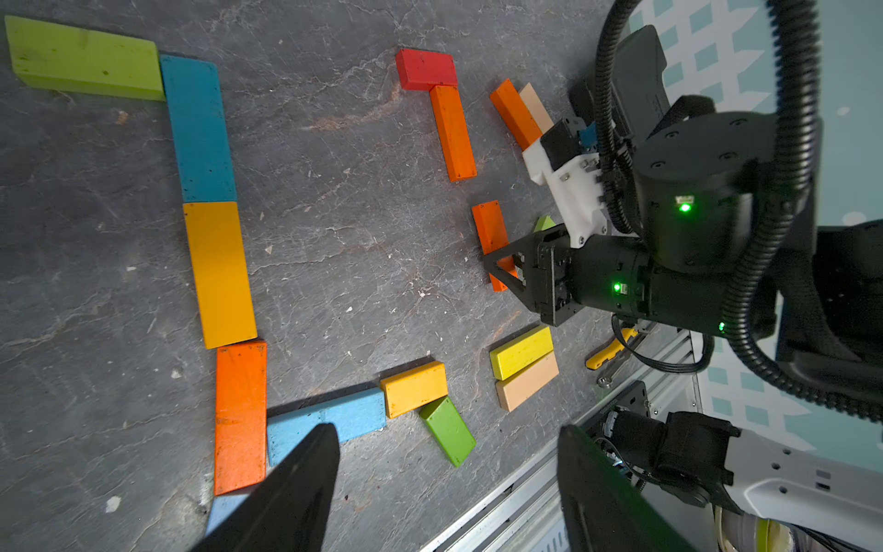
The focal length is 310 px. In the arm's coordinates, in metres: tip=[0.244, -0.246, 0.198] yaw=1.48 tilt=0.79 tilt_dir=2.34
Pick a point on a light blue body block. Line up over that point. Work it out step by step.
Light blue body block: at (353, 413)
Going straight down, the gripper lands at: (319, 356)
Offset right in the image ≈ 0.025 m
Offset up in the image ≈ -0.042 m
Image right, in the arm's axes = (cos(yaw), sin(yaw)) = (cos(1.48), sin(1.48)) = (0.091, 0.996)
Image up, in the arm's axes = (-sin(yaw), cos(yaw)) = (-0.996, 0.091)
Move = offset right · image right + offset up · image up = 0.025 · (0.091, 0.996) + (-0.042) · (-0.996, 0.091) = (0.044, 0.021) m
Target = tip + move = (0.244, -0.246) + (0.044, 0.021) = (0.288, -0.225) m
Distance to move = √(0.044² + 0.021²) = 0.049 m
Already lined up (within 0.02 m)? 0.049 ≥ 0.02, so no
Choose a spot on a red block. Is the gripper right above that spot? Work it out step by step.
Red block: at (426, 69)
Going straight down, the gripper lands at: (319, 356)
Offset right in the image ≈ 0.086 m
Offset up in the image ≈ 0.254 m
Image right, in the arm's axes = (cos(yaw), sin(yaw)) = (cos(1.48), sin(1.48)) = (0.091, 0.996)
Image up, in the arm's axes = (-sin(yaw), cos(yaw)) = (-0.996, 0.091)
Move = offset right · image right + offset up · image up = 0.086 · (0.091, 0.996) + 0.254 · (-0.996, 0.091) = (-0.245, 0.109) m
Target = tip + move = (0.244, -0.246) + (-0.245, 0.109) = (-0.001, -0.137) m
Distance to move = √((-0.245)² + 0.109²) = 0.268 m
Lined up (within 0.02 m)? 0.268 ≥ 0.02, so no
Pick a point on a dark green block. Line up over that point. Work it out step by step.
Dark green block: at (449, 430)
Going straight down, the gripper lands at: (319, 356)
Offset right in the image ≈ 0.116 m
Offset up in the image ≈ -0.073 m
Image right, in the arm's axes = (cos(yaw), sin(yaw)) = (cos(1.48), sin(1.48)) = (0.091, 0.996)
Image up, in the arm's axes = (-sin(yaw), cos(yaw)) = (-0.996, 0.091)
Move = offset right · image right + offset up · image up = 0.116 · (0.091, 0.996) + (-0.073) · (-0.996, 0.091) = (0.083, 0.109) m
Target = tip + move = (0.244, -0.246) + (0.083, 0.109) = (0.327, -0.137) m
Distance to move = √(0.083² + 0.109²) = 0.137 m
Already lined up (within 0.02 m)? 0.137 ≥ 0.02, so no
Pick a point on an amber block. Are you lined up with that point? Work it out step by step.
Amber block: at (413, 389)
Going straight down, the gripper lands at: (319, 356)
Offset right in the image ≈ 0.077 m
Offset up in the image ≈ -0.031 m
Image right, in the arm's axes = (cos(yaw), sin(yaw)) = (cos(1.48), sin(1.48)) = (0.091, 0.996)
Image up, in the arm's axes = (-sin(yaw), cos(yaw)) = (-0.996, 0.091)
Move = offset right · image right + offset up · image up = 0.077 · (0.091, 0.996) + (-0.031) · (-0.996, 0.091) = (0.038, 0.074) m
Target = tip + move = (0.244, -0.246) + (0.038, 0.074) = (0.282, -0.172) m
Distance to move = √(0.038² + 0.074²) = 0.083 m
Lined up (within 0.02 m)? 0.083 ≥ 0.02, so no
